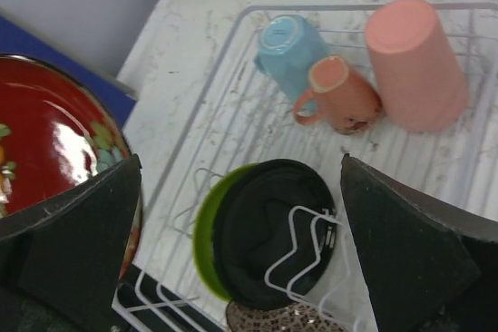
Compared with the jaws, is the tall pink cup at (414, 61) on the left or the right? Reply in plain English. -> Confirmed: right.
Estimate how far the light blue cup at (287, 52) sits to the left or right of the gripper tips. Reply in plain English. -> Looks like 5.1 cm right.
Is the lime green plate at (205, 238) at a distance of less than 10 cm from the tips of the gripper fingers? (yes/no) -> no
The dark red flowered plate at (28, 124) — how far ahead of the fingertips along the approach axis? Reply in plain English. -> Still 5.4 cm.
left or right for the small salmon mug at (340, 92)
Reply in plain English. -> My answer: right.
Based on this wrist cam shot, is the dark red flowered plate at (28, 124) left of where the TCP is now? (yes/no) -> yes
